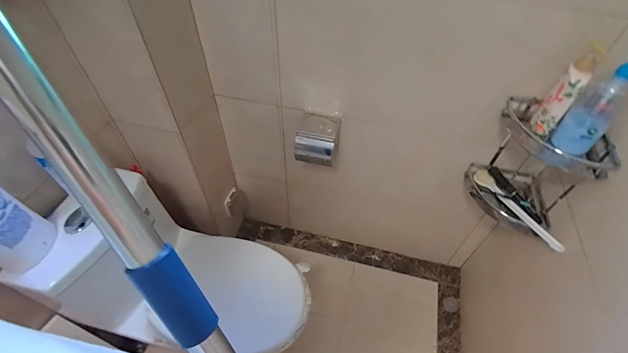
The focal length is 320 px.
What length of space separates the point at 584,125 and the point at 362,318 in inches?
43.30

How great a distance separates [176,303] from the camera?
0.22m

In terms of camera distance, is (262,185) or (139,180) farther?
(262,185)

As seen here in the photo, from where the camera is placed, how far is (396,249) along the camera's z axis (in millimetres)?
1497

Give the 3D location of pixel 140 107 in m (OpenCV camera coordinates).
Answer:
(-0.459, -0.183, 0.873)

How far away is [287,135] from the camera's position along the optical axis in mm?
1134

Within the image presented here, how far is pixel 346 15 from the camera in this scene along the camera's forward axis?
3.313 feet

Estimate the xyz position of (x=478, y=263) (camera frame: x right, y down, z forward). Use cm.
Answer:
(69.6, 36.6, 131.1)

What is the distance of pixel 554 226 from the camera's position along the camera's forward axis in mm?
858

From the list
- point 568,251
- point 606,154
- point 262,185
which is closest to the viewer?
point 606,154

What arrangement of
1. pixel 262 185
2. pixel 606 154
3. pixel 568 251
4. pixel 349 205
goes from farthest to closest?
pixel 349 205
pixel 262 185
pixel 568 251
pixel 606 154

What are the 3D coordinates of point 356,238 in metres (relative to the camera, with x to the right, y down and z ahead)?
(0.204, 0.295, 1.508)

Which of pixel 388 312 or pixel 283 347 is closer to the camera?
pixel 283 347

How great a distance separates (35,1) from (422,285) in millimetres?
1491

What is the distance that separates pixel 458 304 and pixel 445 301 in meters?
0.05

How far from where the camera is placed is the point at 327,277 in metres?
1.45

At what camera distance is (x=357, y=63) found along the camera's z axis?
44.42 inches

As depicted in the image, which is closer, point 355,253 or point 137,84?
point 137,84

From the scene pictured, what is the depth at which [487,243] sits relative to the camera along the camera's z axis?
1.26 meters

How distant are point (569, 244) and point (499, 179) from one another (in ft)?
0.85

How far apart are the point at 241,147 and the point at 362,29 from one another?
575 millimetres

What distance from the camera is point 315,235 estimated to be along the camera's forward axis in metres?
1.48

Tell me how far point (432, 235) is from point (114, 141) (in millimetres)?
1239
